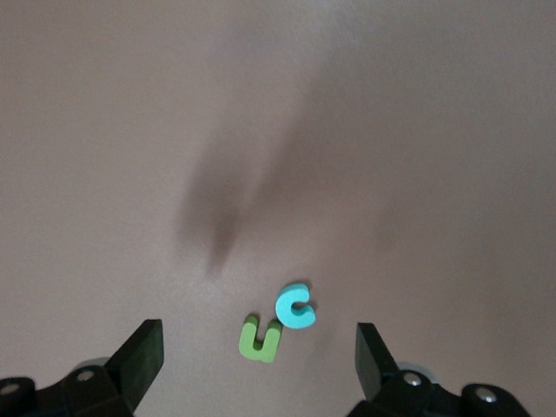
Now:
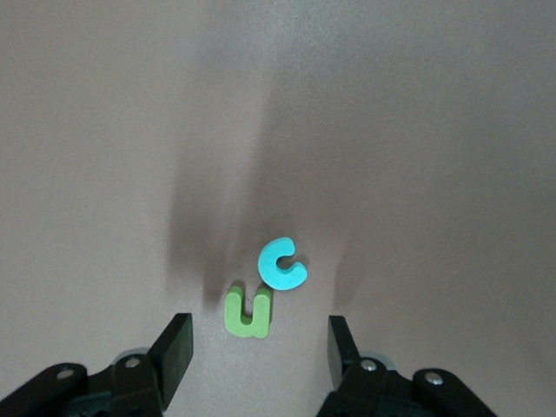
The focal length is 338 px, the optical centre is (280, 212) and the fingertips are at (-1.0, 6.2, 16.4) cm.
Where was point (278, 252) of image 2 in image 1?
[294, 297]
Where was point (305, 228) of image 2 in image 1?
[320, 278]
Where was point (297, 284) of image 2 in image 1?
[306, 325]
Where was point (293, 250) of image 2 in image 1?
[307, 297]
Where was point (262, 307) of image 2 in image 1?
[273, 339]
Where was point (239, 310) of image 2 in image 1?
[253, 338]
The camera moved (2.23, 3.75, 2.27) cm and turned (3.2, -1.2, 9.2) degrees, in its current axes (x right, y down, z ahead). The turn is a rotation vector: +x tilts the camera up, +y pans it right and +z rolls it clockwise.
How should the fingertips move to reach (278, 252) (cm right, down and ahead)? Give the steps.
In image 1: (294, 297)
Lens distortion: small
Corrected for the turn = (294, 297) rotated by (-3.2, 1.2, -9.2) degrees = (317, 313)
Shift in y = 313 - 252 = 61 px
Pixels from centre = 313 - 212 = 101 px
Depth = (focal length * move down - pixels from centre * move ahead) / shift = (338 * 3.75 - 101 * 2.27) / 61 = (1267.5 - 229.27) / 61 = 1038.23 / 61 = 17.0 cm
Right of the camera = (x - centre x) * depth / focal length = (278 - 280) * 17.0 / 338 = -0.1 cm
Down from the camera = (y - centre y) * depth / focal length = (252 - 212) * 17.0 / 338 = 2.0 cm
Offset = (right, down, depth) - fingertips = (-0.1, 2.0, 17.0) - (-1.0, 6.2, 16.4) = (0.9, -4.2, 0.6) cm
Between the fingers? no
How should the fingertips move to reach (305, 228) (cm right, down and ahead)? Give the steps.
In image 1: (320, 278)
Lens distortion: small
Corrected for the turn = (320, 278) rotated by (-3.2, 1.2, -9.2) degrees = (339, 290)
Shift in y = 290 - 228 = 62 px
Pixels from centre = 290 - 212 = 78 px
Depth = (focal length * move down - pixels from centre * move ahead) / shift = (338 * 3.75 - 78 * 2.27) / 62 = (1267.5 - 177.06) / 62 = 1090.44 / 62 = 17.6 cm
Right of the camera = (x - centre x) * depth / focal length = (305 - 280) * 17.6 / 338 = 1.3 cm
Down from the camera = (y - centre y) * depth / focal length = (228 - 212) * 17.6 / 338 = 0.8 cm
Offset = (right, down, depth) - fingertips = (1.3, 0.8, 17.6) - (-1.0, 6.2, 16.4) = (2.3, -5.4, 1.2) cm
Between the fingers? no
